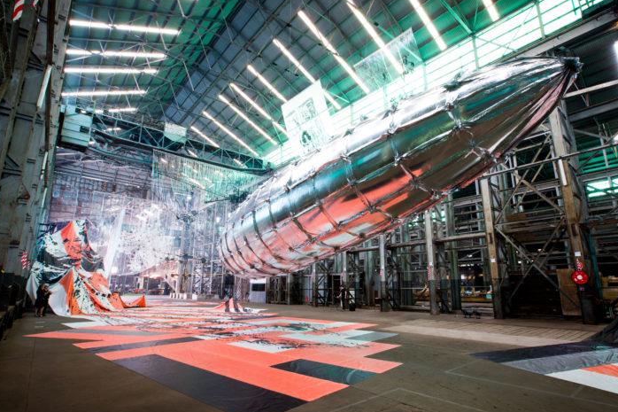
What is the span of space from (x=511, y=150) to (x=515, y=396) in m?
2.48

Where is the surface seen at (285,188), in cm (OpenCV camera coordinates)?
(-28, -21, 366)

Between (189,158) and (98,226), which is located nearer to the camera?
(189,158)

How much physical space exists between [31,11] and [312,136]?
11.6 m

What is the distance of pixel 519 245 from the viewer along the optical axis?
12.9 meters

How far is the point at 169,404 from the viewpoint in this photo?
9.11 ft

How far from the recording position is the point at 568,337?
687cm

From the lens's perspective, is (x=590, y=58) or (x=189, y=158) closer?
(x=590, y=58)

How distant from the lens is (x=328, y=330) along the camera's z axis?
817 centimetres

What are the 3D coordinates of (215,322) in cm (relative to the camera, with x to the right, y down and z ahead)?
(-295, 372, 965)

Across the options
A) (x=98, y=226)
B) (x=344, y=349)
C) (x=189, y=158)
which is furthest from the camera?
(x=98, y=226)

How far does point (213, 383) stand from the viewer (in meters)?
3.44

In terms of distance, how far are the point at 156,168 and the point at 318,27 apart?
16.4 meters

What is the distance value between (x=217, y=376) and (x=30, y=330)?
7.23m

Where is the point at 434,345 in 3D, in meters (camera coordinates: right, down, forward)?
(2.48, 2.76, 5.82)

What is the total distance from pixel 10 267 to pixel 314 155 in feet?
31.9

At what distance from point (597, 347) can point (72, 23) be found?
83.3ft

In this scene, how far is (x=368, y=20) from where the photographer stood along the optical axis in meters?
16.2

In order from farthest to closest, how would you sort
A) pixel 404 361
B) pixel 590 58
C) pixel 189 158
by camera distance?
pixel 189 158, pixel 590 58, pixel 404 361

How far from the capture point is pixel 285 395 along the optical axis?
118 inches

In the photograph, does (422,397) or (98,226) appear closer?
(422,397)

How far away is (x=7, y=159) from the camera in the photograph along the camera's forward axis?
710 centimetres

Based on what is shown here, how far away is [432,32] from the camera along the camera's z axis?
16606mm
